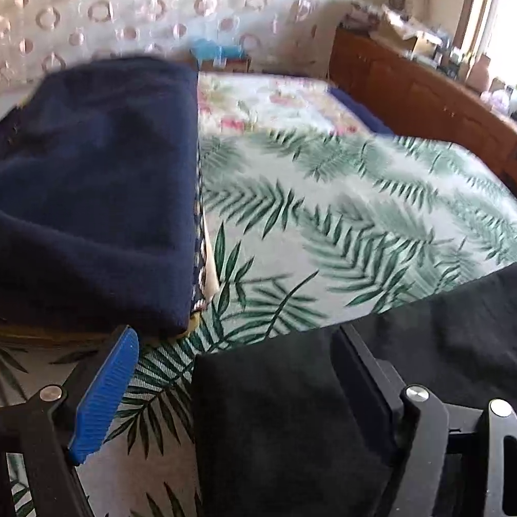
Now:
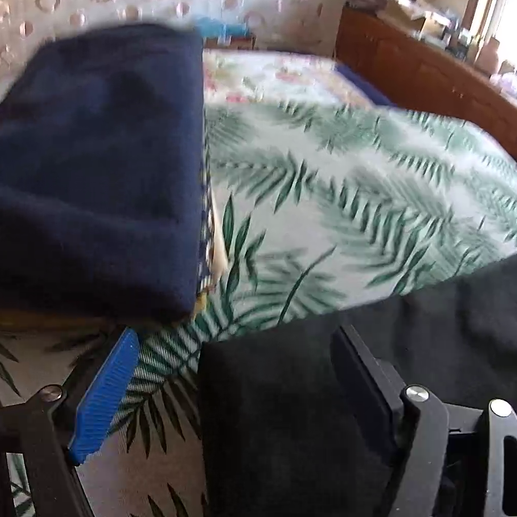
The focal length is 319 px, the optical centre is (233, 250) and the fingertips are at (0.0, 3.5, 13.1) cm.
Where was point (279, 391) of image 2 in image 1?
[267, 399]
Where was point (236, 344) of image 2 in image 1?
[227, 357]
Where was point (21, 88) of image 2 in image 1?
[29, 117]
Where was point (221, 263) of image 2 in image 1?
[213, 286]
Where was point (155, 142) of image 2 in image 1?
[154, 177]
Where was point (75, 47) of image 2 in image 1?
[79, 78]
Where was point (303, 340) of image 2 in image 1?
[286, 353]
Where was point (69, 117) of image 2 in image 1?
[74, 151]
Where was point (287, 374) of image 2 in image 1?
[275, 383]
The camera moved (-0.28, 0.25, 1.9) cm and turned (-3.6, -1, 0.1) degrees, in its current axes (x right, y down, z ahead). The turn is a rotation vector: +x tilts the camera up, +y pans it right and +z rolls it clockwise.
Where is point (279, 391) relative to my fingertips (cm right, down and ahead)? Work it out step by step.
Same point in image 1: (267, 399)
Lens distortion: too large to triangulate
Depth by eye ≈ 13.4 cm
Right of the camera ≈ 2.1 cm
Down from the camera ≈ 6.4 cm
From the fingertips = (right, down, depth) - fingertips = (2.1, 6.4, 13.4) - (0.0, 3.5, 13.1) = (2.1, 2.9, 0.3) cm
Would closing now pinch that exact spot? no
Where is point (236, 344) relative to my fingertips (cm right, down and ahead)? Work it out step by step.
Same point in image 1: (227, 357)
Lens distortion: small
Without the rotation = (227, 357) rotated by (3.6, 1, -0.1) degrees = (233, 335)
Shift in y = 335 - 344 = -9 px, too small to triangulate
Depth by eye ≈ 14.8 cm
Right of the camera = (x - centre x) · depth / focal length = (236 - 233) · 14.8 / 319 = 0.1 cm
Down from the camera = (y - centre y) · depth / focal length = (344 - 250) · 14.8 / 319 = 4.4 cm
From the fingertips = (right, down, depth) - fingertips = (0.1, 4.4, 14.8) - (0.0, 3.5, 13.1) = (0.1, 0.9, 1.7) cm
Would closing now pinch that exact spot? maybe
